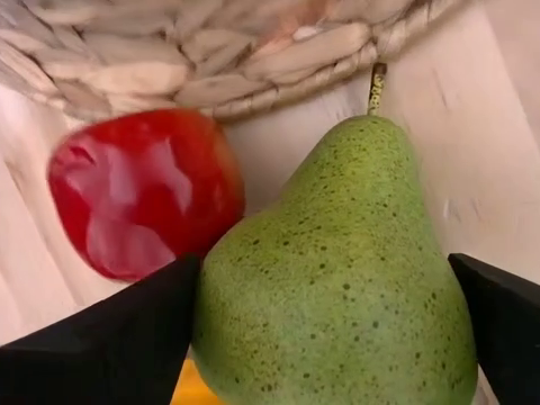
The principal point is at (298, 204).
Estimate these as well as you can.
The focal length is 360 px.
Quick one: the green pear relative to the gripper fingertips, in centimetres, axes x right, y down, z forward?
(-0.2, -0.2, -3.5)

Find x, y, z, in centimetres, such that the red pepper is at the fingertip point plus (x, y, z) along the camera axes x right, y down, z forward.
(-5.8, -2.2, 0.3)

